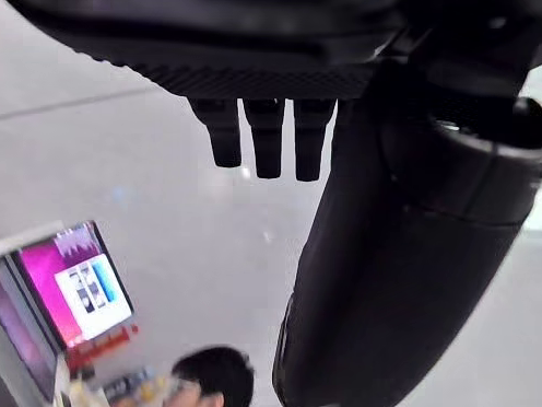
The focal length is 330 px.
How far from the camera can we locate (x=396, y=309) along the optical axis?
62 mm

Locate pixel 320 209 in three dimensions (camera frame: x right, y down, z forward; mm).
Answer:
(10, 1, 67)

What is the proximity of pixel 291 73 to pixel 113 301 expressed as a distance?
1274 mm

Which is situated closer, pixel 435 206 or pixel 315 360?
pixel 435 206

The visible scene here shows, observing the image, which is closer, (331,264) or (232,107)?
(331,264)

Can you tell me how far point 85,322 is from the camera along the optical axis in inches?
44.94

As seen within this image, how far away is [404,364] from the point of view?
70 mm

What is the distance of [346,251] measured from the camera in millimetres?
59

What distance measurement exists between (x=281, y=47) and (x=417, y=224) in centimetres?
3.6

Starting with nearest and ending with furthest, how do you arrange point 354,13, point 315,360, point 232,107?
point 354,13, point 315,360, point 232,107

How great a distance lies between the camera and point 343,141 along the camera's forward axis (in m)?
0.062

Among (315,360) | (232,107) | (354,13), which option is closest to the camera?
(354,13)

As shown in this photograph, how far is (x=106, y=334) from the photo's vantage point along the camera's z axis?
3.972 ft

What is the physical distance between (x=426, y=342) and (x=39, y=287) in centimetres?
125.5

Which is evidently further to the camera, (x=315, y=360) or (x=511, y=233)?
(x=315, y=360)

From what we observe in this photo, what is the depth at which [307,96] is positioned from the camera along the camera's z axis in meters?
0.077

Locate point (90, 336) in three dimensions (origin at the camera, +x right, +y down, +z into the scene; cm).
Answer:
(-56.1, 41.8, 114.8)

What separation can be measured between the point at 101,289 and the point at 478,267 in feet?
4.181

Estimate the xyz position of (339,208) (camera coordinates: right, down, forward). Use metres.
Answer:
(0.013, 0.001, 0.060)

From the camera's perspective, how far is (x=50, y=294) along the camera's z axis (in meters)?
1.098

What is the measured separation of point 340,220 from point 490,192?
25mm

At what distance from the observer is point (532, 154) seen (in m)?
0.045

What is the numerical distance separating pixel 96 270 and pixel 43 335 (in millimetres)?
213
